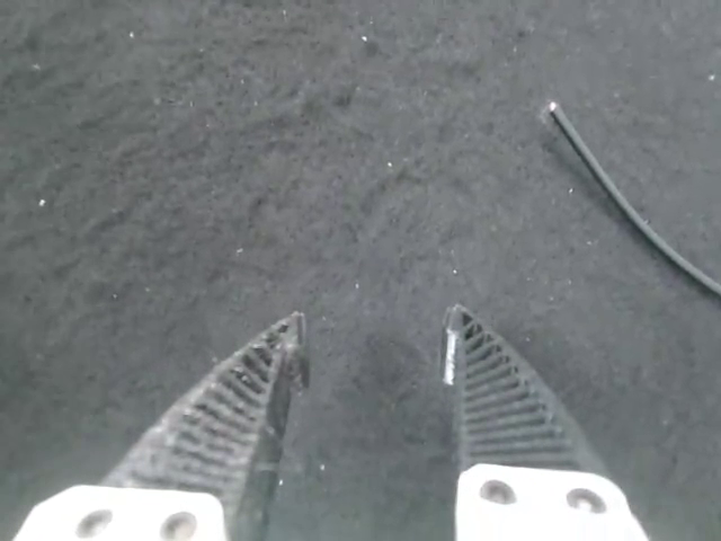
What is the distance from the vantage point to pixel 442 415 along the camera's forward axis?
0.484 ft

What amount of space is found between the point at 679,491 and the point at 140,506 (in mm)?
148

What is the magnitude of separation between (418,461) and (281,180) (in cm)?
9.3

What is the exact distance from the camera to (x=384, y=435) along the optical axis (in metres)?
0.146

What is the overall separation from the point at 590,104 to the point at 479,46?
0.042 meters

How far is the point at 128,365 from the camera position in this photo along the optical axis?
14.5cm

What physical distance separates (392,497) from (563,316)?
0.074 m

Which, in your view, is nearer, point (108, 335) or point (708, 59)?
point (108, 335)

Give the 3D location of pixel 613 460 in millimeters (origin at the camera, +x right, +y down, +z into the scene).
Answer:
(74, 57, 147)

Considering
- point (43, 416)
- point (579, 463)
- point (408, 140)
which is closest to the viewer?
point (579, 463)

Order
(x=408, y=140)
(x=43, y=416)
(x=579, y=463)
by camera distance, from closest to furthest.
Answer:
(x=579, y=463) → (x=43, y=416) → (x=408, y=140)

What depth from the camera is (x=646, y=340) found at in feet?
0.513

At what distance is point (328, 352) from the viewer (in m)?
0.150

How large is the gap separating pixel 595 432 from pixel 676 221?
73 mm

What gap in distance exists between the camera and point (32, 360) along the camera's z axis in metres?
0.144

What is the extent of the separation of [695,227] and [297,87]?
5.39 inches

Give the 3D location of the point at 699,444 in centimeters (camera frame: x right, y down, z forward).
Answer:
(10.1, 5.3, 15.0)

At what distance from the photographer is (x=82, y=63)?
165 millimetres

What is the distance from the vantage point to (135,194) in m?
0.157

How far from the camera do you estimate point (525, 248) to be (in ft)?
0.527

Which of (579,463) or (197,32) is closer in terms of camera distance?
(579,463)

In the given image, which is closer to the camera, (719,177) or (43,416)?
(43,416)

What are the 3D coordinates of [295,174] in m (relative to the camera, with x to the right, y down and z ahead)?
(-0.018, -0.028, 0.161)
